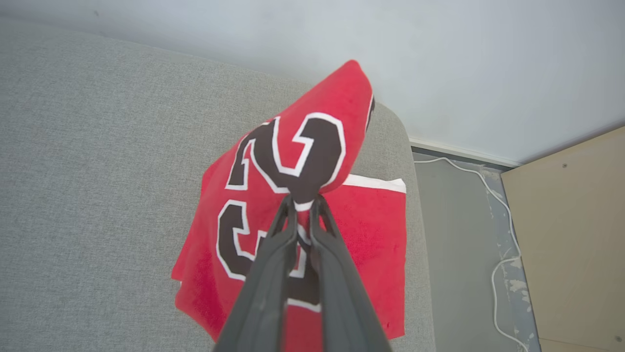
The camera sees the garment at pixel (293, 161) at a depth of 97 millimeters.
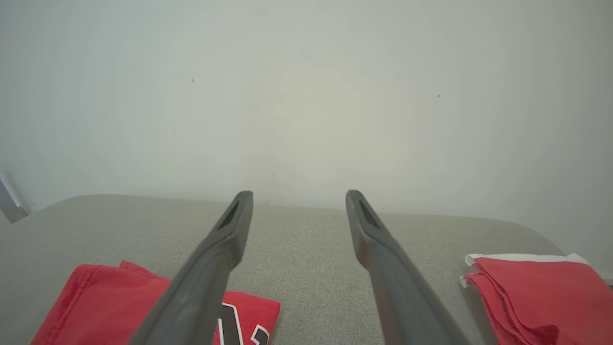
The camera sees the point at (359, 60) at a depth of 486 millimeters.
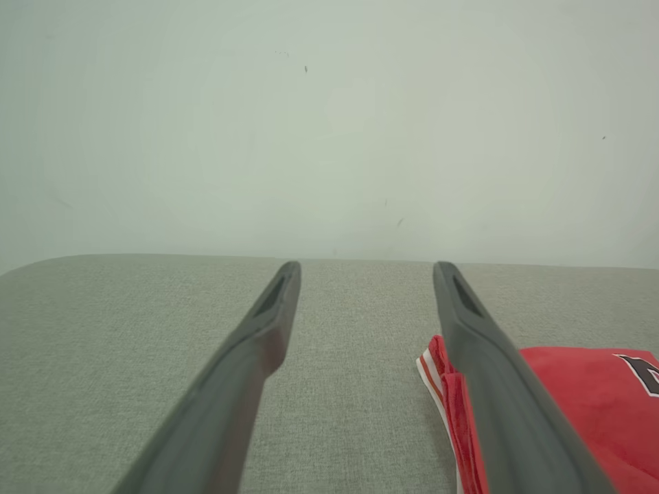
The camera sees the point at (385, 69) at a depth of 511 millimeters.
